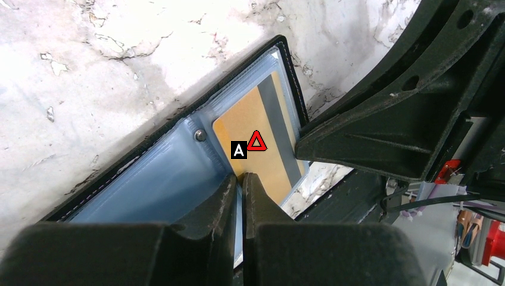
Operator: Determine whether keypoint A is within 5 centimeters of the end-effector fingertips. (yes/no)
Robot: Yes
